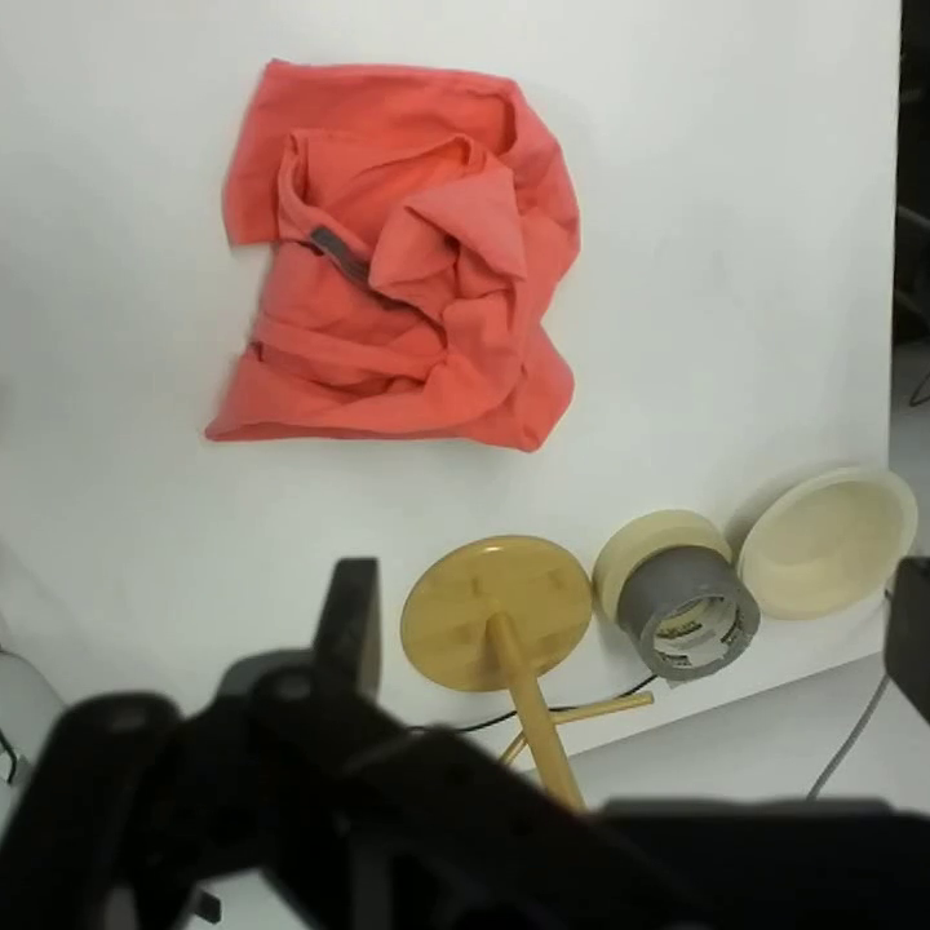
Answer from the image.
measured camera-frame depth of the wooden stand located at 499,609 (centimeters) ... 78
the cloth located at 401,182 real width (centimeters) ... 18
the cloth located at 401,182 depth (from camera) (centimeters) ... 55
